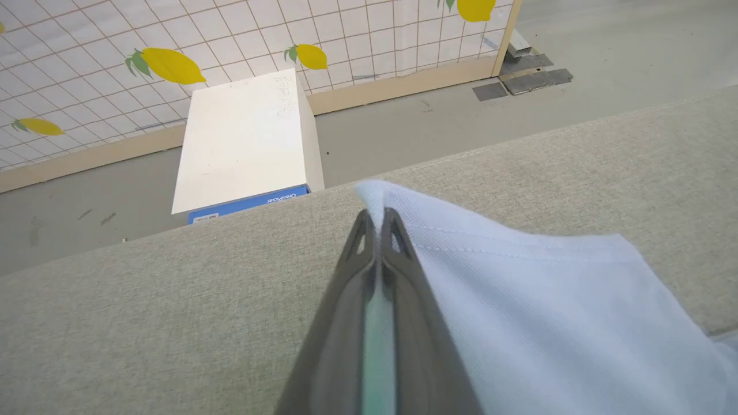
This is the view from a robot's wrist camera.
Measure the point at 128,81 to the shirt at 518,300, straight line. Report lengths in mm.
That's roughly 722mm.
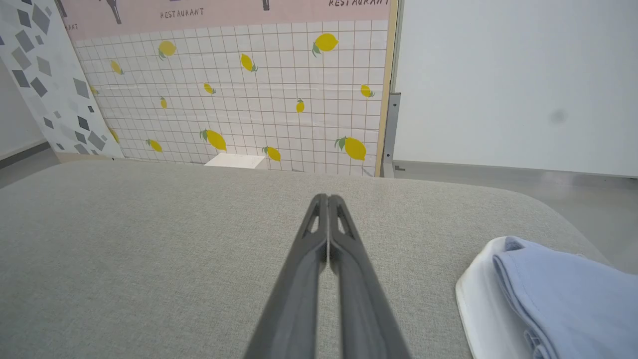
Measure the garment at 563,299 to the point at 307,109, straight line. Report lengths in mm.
That's roughly 828mm.
